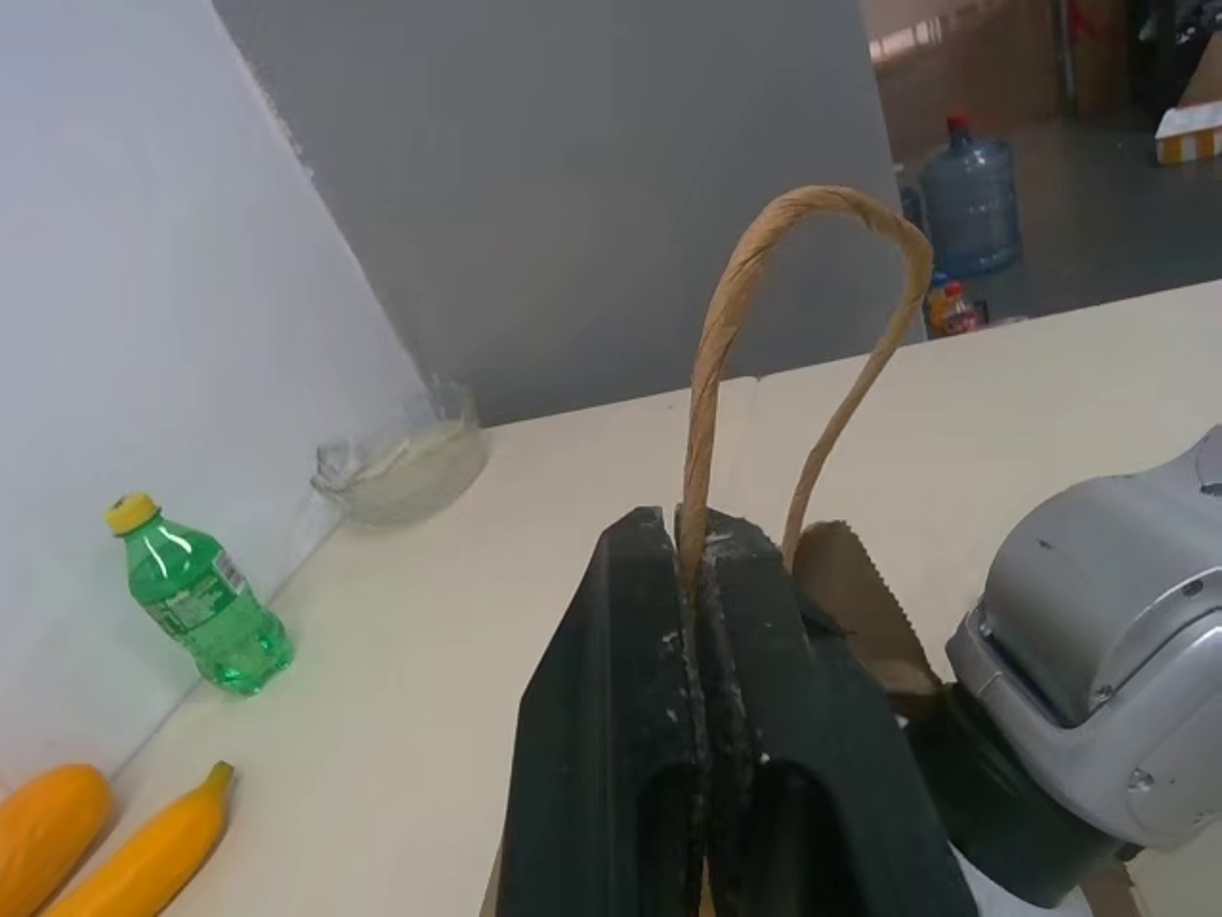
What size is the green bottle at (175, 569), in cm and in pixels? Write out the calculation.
Physical size ≈ 16.1 cm
Edge pixels: (117, 504), (270, 675)
Size in the image = √((270 − 117)² + (675 − 504)²) = 229 px
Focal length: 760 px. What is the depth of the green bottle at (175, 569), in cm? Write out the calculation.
Distance = focal length × physical size ÷ size in the image = 760 × 16.1 ÷ 229 = 53.4 cm
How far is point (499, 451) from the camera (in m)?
0.742
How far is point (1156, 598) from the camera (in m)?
0.148
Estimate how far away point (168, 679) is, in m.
0.573
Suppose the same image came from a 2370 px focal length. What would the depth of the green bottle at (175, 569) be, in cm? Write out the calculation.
Distance = focal length × physical size ÷ size in the image = 2370 × 16.1 ÷ 229 = 166.6 cm
